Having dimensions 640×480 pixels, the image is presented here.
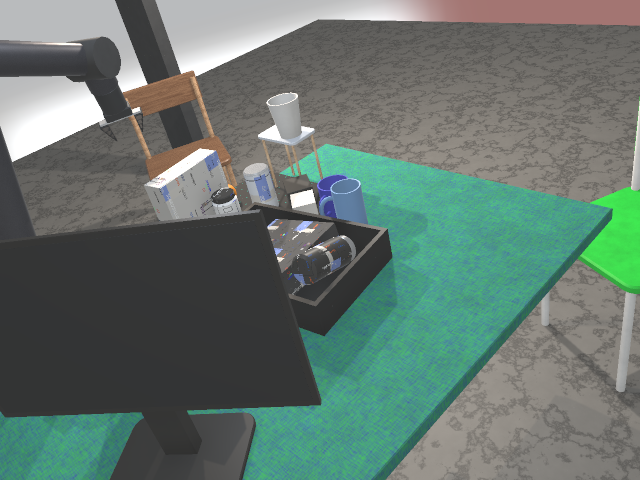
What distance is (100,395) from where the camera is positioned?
83.3 centimetres

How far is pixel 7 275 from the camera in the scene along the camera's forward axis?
2.345 ft

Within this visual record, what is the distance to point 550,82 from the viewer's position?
411.1 cm

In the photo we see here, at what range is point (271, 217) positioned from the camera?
1.40 m

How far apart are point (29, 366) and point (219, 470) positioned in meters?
0.32

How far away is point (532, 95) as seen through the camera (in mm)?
3994

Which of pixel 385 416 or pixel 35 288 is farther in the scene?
pixel 385 416

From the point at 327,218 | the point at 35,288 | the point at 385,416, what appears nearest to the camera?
the point at 35,288

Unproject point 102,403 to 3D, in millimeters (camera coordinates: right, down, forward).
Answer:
(-319, 240, 843)

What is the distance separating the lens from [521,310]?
1.03 metres

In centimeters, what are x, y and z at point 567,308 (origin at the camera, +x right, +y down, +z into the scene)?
(98.2, 27.2, 228.1)

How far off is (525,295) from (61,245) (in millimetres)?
786

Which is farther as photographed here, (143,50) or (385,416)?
(143,50)

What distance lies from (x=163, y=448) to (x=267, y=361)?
0.971ft

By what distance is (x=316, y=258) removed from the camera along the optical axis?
3.631 ft

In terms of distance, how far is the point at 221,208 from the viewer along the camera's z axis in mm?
1364

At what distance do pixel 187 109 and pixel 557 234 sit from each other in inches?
119.52
